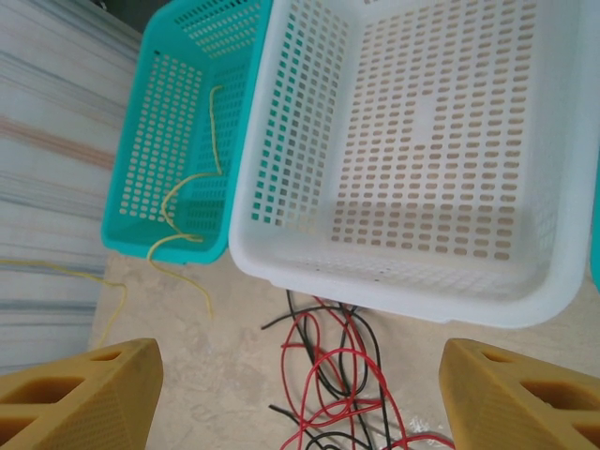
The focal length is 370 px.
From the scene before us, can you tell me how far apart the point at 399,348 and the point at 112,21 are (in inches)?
30.12

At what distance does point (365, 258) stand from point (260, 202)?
11.6cm

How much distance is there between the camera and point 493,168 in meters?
0.309

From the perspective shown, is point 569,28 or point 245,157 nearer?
point 569,28

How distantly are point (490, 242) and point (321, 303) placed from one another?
0.175 m

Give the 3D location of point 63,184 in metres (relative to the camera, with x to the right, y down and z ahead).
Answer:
(-0.442, -0.073, 0.690)

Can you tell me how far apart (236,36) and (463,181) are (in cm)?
38.7

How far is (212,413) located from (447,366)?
0.445 metres

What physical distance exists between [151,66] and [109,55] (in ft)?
0.887

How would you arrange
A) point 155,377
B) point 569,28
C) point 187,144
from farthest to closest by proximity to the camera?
point 187,144 > point 569,28 > point 155,377

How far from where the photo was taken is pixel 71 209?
705mm

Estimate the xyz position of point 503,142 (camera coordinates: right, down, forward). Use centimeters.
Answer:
(17.3, -6.7, 30.8)

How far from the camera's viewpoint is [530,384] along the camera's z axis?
0.233ft

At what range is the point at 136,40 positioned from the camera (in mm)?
748

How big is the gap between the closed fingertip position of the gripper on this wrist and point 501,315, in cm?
15.5

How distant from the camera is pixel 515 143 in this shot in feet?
1.008

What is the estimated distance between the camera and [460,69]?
343mm

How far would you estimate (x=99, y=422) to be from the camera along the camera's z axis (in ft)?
0.227

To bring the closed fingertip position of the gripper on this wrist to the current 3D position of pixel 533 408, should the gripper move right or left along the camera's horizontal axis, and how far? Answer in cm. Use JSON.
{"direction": "right", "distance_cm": 3.9}

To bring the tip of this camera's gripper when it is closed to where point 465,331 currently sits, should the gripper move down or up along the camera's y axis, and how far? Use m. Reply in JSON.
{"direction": "down", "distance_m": 0.056}

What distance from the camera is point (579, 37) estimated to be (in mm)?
207

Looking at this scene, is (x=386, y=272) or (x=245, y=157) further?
(x=245, y=157)

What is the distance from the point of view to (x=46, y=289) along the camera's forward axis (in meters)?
0.682

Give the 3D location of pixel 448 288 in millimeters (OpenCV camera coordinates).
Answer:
(98, 43, 240)

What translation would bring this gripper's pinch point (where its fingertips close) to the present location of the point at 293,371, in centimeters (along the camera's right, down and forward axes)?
(-0.5, 12.7, 30.4)

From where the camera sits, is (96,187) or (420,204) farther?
(96,187)

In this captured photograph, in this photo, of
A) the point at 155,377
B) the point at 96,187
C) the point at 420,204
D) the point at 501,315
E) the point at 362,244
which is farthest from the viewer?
the point at 96,187
